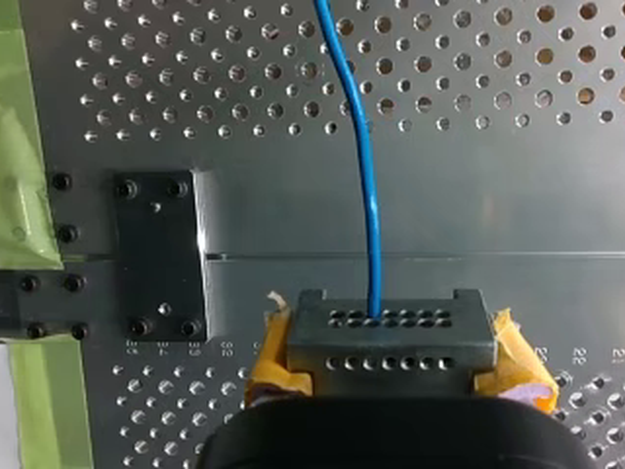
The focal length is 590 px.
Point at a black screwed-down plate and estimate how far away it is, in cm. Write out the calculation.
Pixel: (157, 255)
Edge pixels: (152, 173), (161, 340)
Span in the image = √((161 - 152)² + (340 - 173)²) = 167 px
Actual span ≈ 9.8 cm
Depth = focal length × actual span / span in the image = 590 × 9.8 / 167 = 34.6 cm
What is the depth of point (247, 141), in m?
0.323
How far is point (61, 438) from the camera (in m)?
0.376
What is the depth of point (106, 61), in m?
0.326
